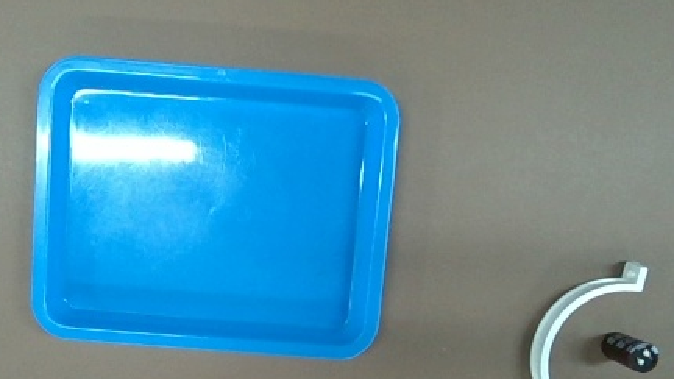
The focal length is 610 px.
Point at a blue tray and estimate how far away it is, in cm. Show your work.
Location: (211, 216)
Opposite edges: (36, 195), (389, 221)
Span in the image = sqrt((389 - 36)**2 + (221 - 195)**2) = 354 px
Physical span ~ 33.3 cm
Distance from the camera = focal length * physical span / span in the image = 610 * 33.3 / 354 = 57.4 cm
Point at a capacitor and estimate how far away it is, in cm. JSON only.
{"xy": [642, 356], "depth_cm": 57.0}
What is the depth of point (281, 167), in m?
0.589
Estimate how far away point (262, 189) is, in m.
0.591
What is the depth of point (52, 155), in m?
0.561
